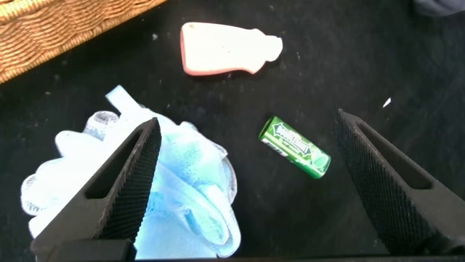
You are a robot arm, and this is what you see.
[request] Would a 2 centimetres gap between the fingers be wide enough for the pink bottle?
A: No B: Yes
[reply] A
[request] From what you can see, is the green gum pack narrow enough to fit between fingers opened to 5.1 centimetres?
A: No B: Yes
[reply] B
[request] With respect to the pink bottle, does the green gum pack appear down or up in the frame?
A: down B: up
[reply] A
